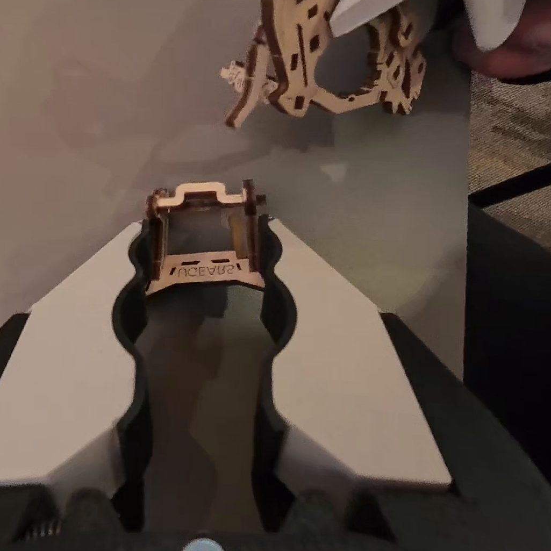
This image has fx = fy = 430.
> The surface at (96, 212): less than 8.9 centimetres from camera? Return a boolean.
False
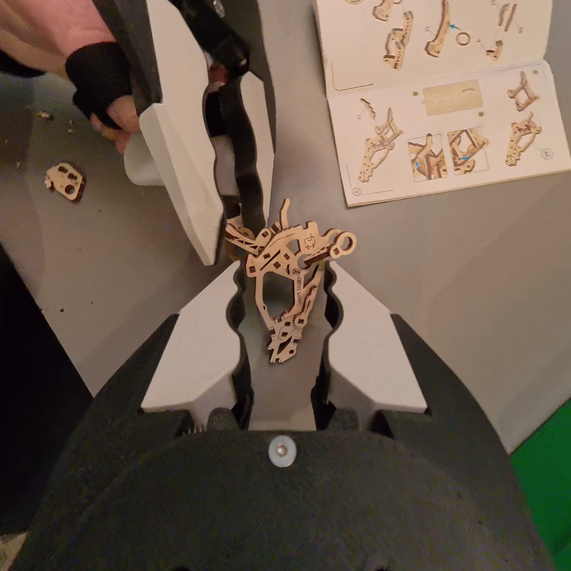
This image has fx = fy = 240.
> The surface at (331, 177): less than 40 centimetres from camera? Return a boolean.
True
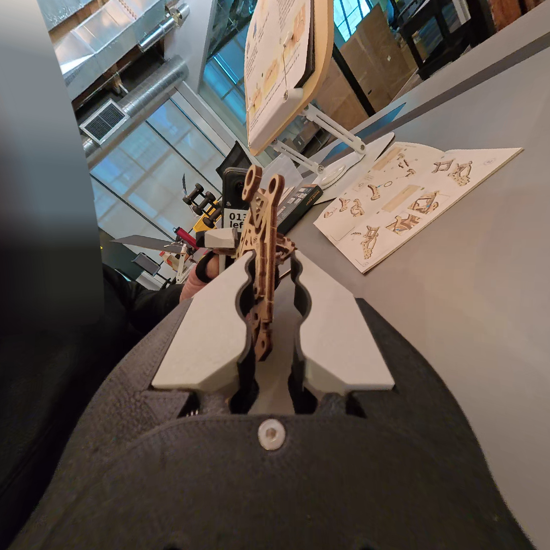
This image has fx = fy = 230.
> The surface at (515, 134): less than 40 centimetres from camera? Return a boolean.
True
